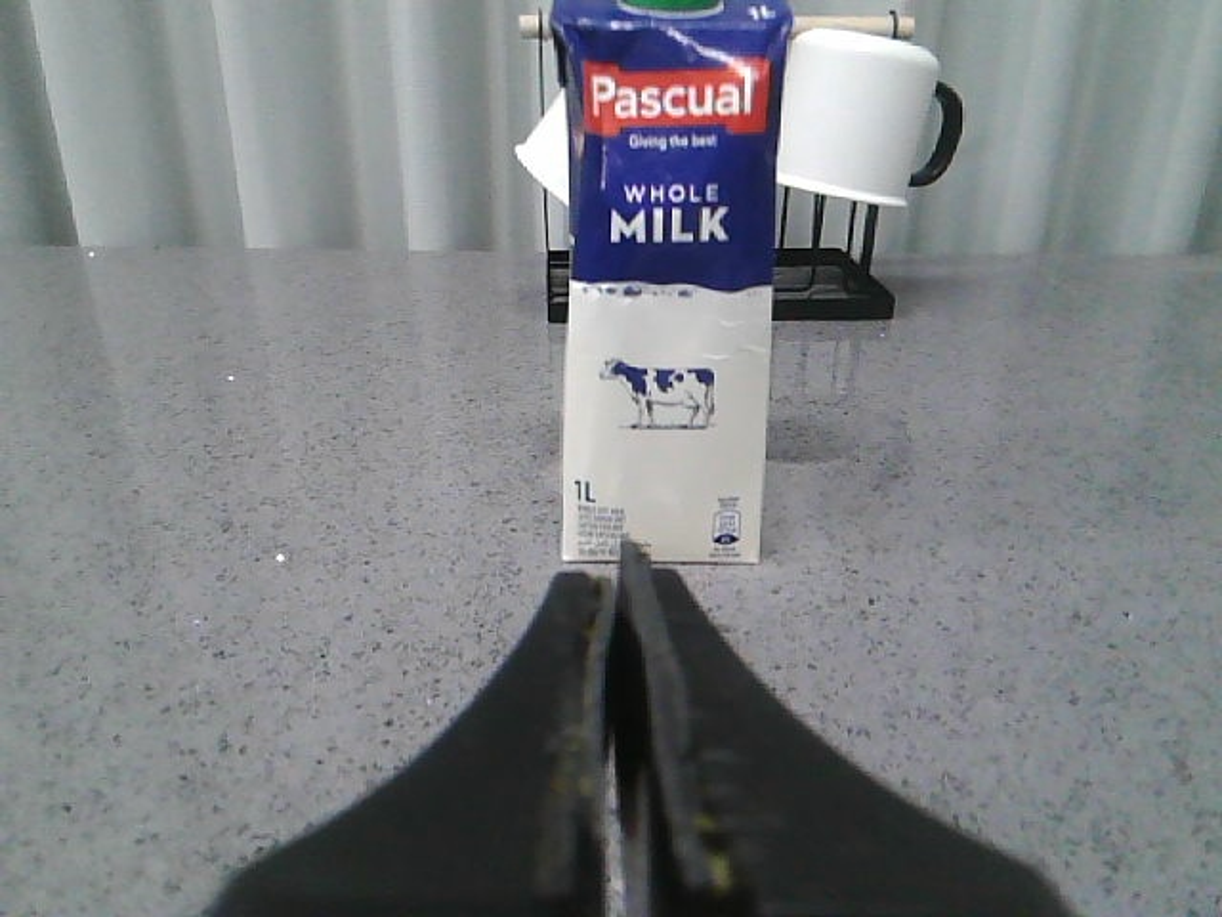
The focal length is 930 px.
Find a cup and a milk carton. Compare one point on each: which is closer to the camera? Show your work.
Cup: at (860, 90), depth ≈ 52.3 cm
Milk carton: at (673, 86), depth ≈ 27.7 cm
Compare the depths: 27.7 < 52.3
Closer: milk carton
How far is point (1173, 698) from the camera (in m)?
0.286
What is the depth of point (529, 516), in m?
0.381
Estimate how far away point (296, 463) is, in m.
0.423
